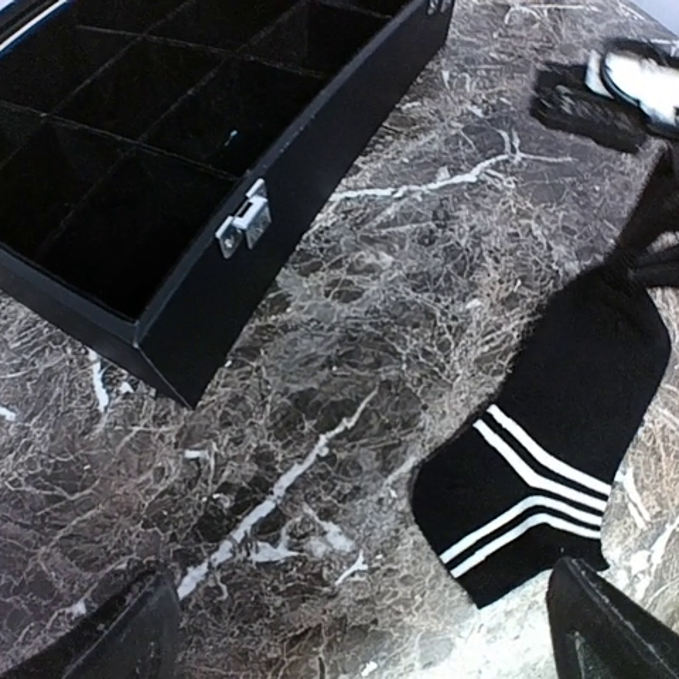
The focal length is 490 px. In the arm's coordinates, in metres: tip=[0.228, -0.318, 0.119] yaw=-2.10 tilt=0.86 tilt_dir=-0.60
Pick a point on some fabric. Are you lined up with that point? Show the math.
Fabric: pixel (511, 495)
Going straight down, the gripper lands at: (343, 578)
Offset right in the picture ~ 0.076 m
Offset up in the picture ~ 0.033 m
Picture right, in the arm's axes = (cos(yaw), sin(yaw)) = (cos(-2.10), sin(-2.10)) = (-0.505, -0.863)
Picture up, in the arm's axes = (-sin(yaw), cos(yaw)) = (0.863, -0.505)
Move = offset right * picture right + offset up * picture up = 0.076 * (-0.505, -0.863) + 0.033 * (0.863, -0.505) = (-0.010, -0.082) m
New position = tip + move = (0.228, -0.318) + (-0.010, -0.082) = (0.218, -0.400) m
Distance to move = sqrt((-0.010)**2 + (-0.082)**2) = 0.083 m
Lined up (within 0.02 m)? 0.083 >= 0.02, so no
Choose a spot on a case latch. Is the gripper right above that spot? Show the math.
Case latch: pixel (249, 222)
Going straight down, the gripper lands at: (343, 578)
Offset right in the picture ~ -0.037 m
Offset up in the picture ~ 0.121 m
Picture right, in the arm's axes = (cos(yaw), sin(yaw)) = (cos(-2.10), sin(-2.10)) = (-0.505, -0.863)
Picture up, in the arm's axes = (-sin(yaw), cos(yaw)) = (0.863, -0.505)
Move = offset right * picture right + offset up * picture up = -0.037 * (-0.505, -0.863) + 0.121 * (0.863, -0.505) = (0.123, -0.029) m
New position = tip + move = (0.228, -0.318) + (0.123, -0.029) = (0.351, -0.347) m
Distance to move = sqrt(0.123**2 + (-0.029)**2) = 0.126 m
Lined up (within 0.02 m)? 0.126 >= 0.02, so no
